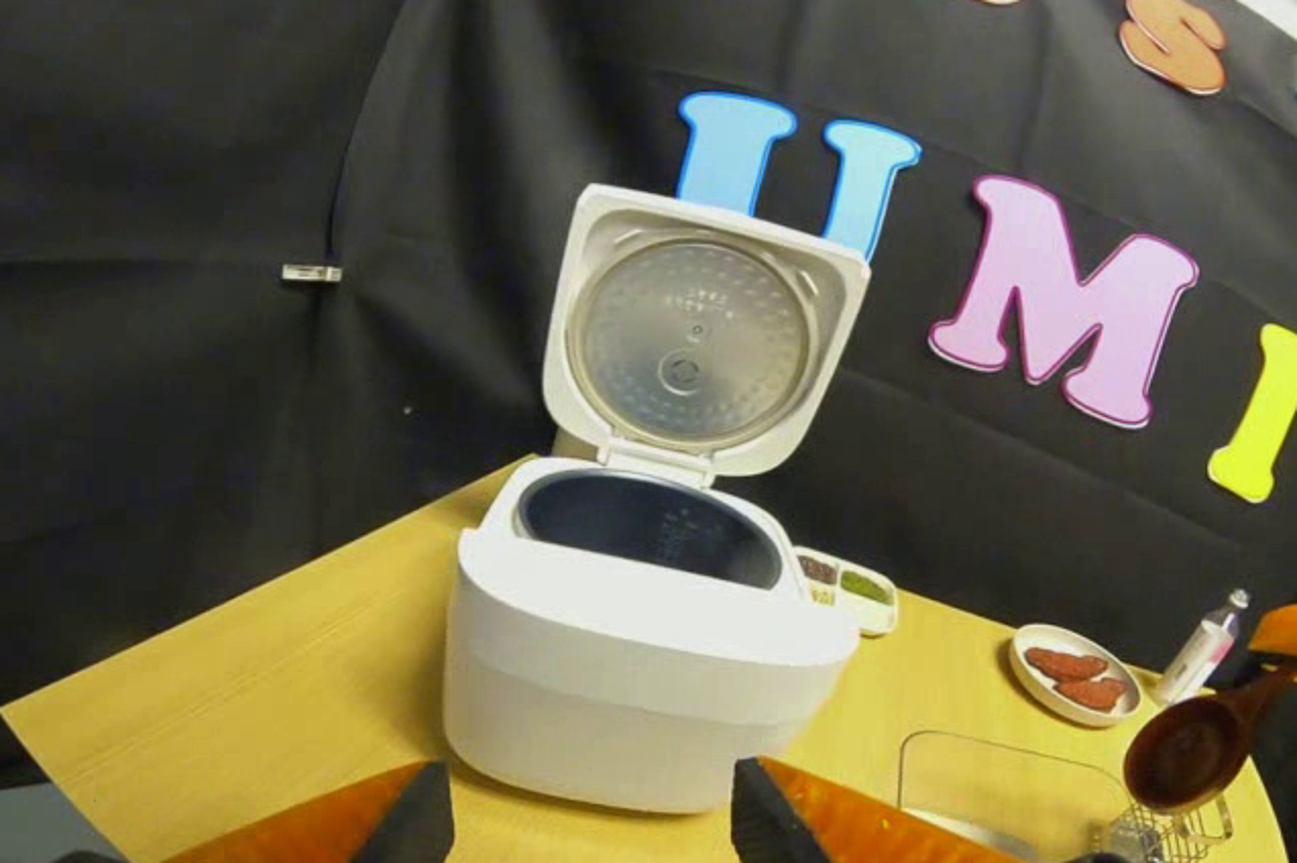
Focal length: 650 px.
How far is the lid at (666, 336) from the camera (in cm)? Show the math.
Physical size ≈ 23.8 cm
Endpoints: (554, 310), (832, 375)
Size in the image = √((832 − 554)² + (375 − 310)²) = 285 px
Distance = focal length × physical size / size in the image = 650 × 23.8 / 285 = 54.3 cm
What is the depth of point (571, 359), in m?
0.54
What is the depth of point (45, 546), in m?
0.65
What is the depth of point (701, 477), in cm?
57.6
